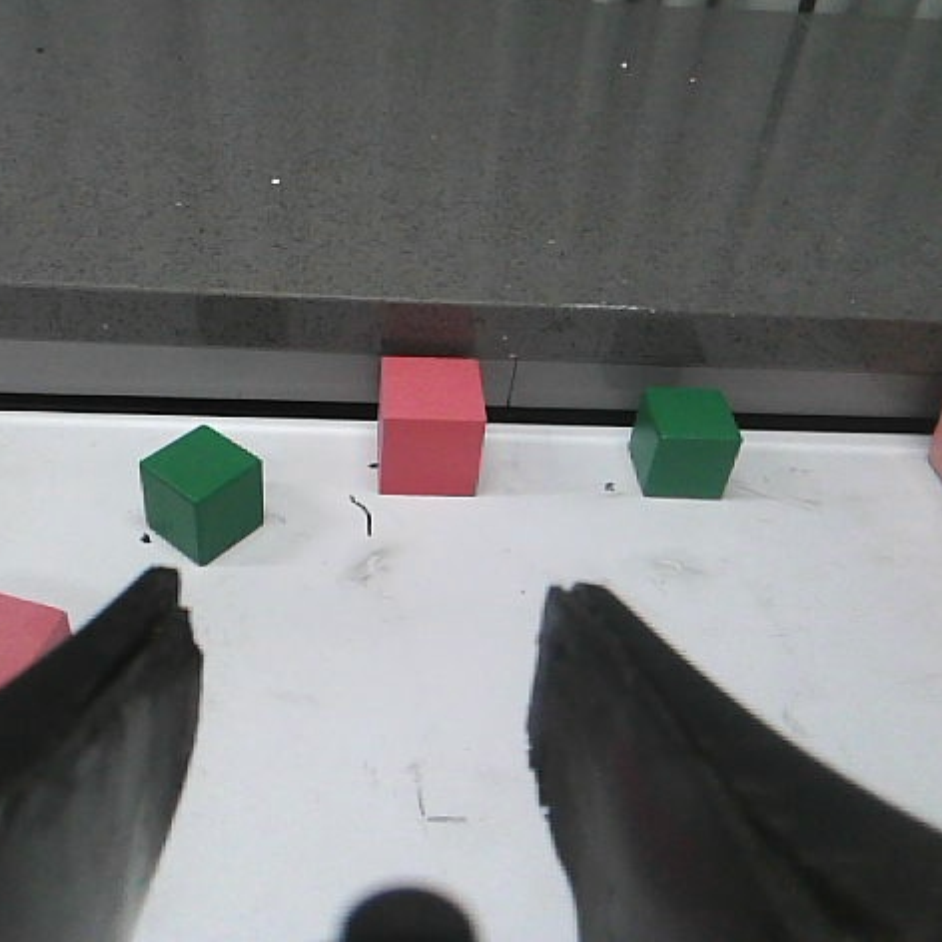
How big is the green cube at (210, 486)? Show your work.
Actual size ≈ 7.1 cm
Endpoints: (153, 526), (254, 456)
Apparent size = sqrt((254 - 153)^2 + (526 - 456)^2) = 123 px
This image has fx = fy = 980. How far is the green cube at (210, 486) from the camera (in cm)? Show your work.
Distance from the camera = focal length * actual size / apparent size = 980 * 7.1 / 123 = 56.6 cm
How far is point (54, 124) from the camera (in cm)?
75.1
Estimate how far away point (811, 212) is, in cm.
69.9
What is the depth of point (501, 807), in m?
0.437
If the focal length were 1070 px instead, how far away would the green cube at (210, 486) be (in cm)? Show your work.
Distance from the camera = focal length * actual size / apparent size = 1070 * 7.1 / 123 = 61.8 cm
